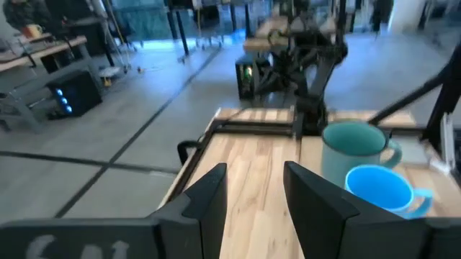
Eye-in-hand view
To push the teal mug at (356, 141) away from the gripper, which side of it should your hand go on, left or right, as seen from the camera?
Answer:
left
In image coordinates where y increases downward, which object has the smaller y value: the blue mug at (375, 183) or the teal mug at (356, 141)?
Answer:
the teal mug
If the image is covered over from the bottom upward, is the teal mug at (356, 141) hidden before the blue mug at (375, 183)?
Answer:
no
